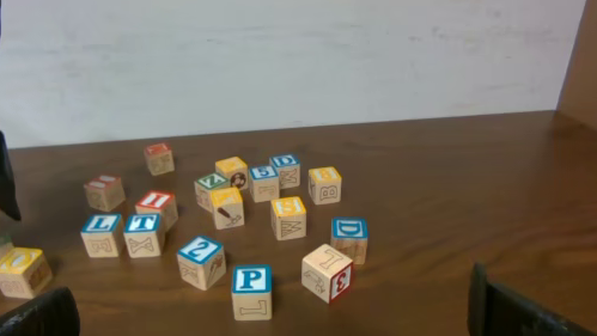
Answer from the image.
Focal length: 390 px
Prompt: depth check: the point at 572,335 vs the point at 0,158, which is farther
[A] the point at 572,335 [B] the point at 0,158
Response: [B] the point at 0,158

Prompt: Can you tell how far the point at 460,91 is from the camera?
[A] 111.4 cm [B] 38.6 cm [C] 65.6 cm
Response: [C] 65.6 cm

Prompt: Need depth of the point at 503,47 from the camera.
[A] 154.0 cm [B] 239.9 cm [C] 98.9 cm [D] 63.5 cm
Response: [D] 63.5 cm

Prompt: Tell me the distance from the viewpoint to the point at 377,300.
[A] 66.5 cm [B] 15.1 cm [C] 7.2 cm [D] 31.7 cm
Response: [D] 31.7 cm

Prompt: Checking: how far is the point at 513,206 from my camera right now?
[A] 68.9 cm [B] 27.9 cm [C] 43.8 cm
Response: [C] 43.8 cm

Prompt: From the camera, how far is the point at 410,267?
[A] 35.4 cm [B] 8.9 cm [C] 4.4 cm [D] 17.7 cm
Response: [A] 35.4 cm

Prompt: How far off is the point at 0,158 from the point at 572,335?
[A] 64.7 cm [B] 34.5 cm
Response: [B] 34.5 cm

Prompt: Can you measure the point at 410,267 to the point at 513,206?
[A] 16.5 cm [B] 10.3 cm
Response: [A] 16.5 cm

